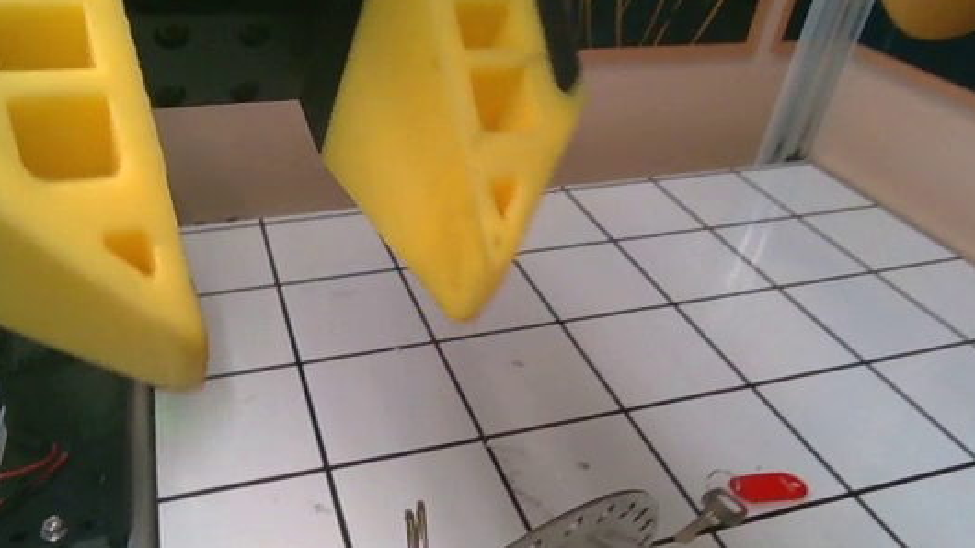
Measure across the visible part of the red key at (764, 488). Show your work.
Physical size ≈ 4.6 cm
Edge pixels: (731, 488), (806, 488)
Size in pixels = 806 - 731 = 75 px
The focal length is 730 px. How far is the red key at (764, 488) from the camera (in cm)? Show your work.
Depth = focal length × physical size / size in pixels = 730 × 4.6 / 75 = 44.8 cm
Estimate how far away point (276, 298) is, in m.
0.567
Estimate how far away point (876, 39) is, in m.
0.741
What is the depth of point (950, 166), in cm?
68.8
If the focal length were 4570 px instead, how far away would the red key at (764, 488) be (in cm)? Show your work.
Depth = focal length × physical size / size in pixels = 4570 × 4.6 / 75 = 280.3 cm
